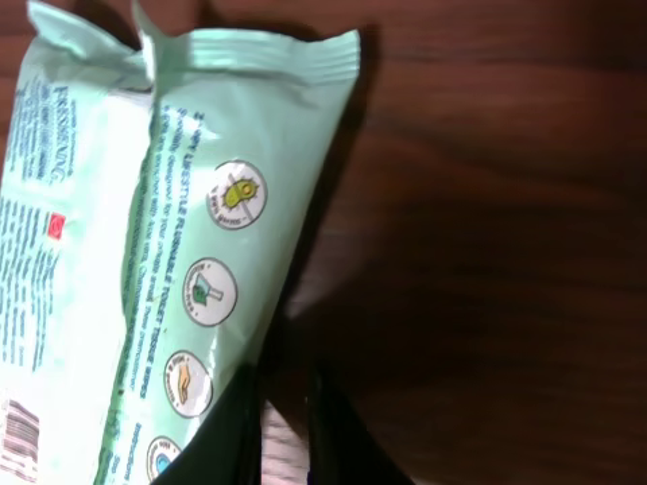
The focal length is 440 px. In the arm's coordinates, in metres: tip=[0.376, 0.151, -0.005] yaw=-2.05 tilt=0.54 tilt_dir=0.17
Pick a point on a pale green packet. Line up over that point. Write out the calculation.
Pale green packet: pixel (251, 86)
Spot straight below the gripper: (284, 391)
Offset right in the image ~ -0.001 m
Offset up in the image ~ 0.064 m
Image right, in the arm's axes = (cos(yaw), sin(yaw)) = (cos(-2.05), sin(-2.05)) = (-0.461, -0.887)
Image up, in the arm's axes = (-sin(yaw), cos(yaw)) = (0.887, -0.461)
Move = offset right * image right + offset up * image up = -0.001 * (-0.461, -0.887) + 0.064 * (0.887, -0.461) = (0.057, -0.029) m
New position = tip + move = (0.376, 0.151) + (0.057, -0.029) = (0.433, 0.122) m
Distance to move = sqrt(0.057**2 + (-0.029)**2) = 0.064 m
Lined up already (within 0.02 m)? 0.064 >= 0.02, so no
